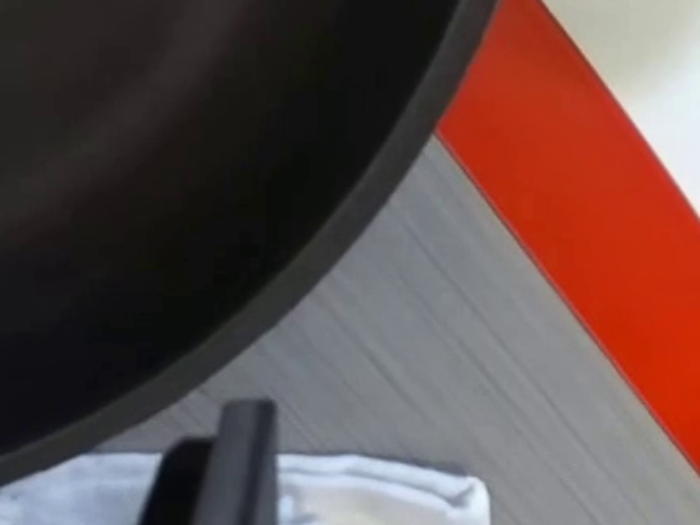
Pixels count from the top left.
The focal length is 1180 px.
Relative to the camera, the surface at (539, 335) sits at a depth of 293 mm.
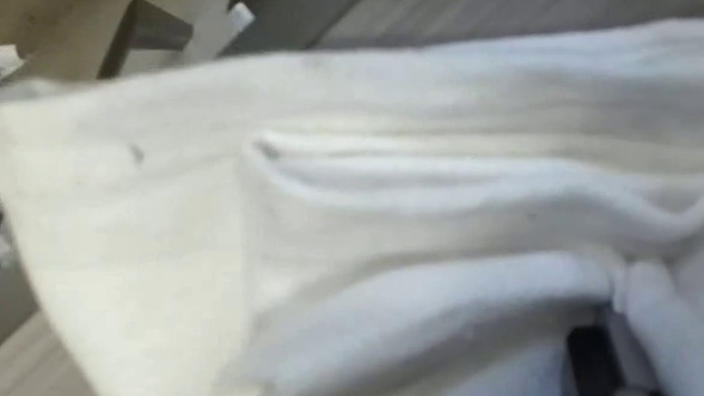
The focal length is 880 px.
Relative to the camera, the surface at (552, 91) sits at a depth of 139 mm.
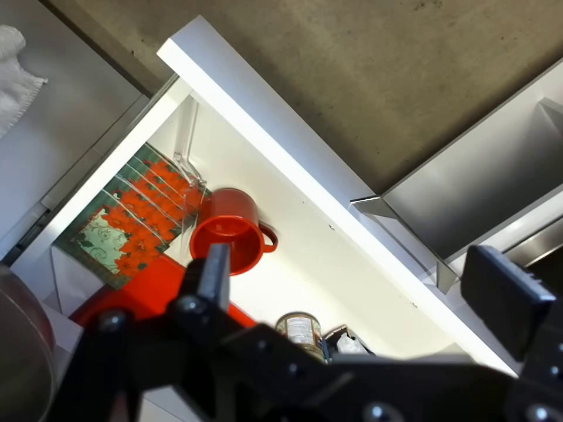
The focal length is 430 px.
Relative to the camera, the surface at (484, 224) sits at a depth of 1342 mm.
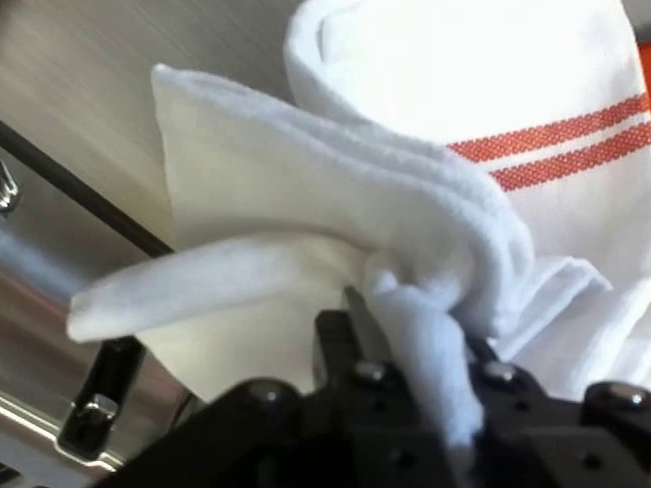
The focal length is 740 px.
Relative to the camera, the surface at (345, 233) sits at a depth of 173 mm.
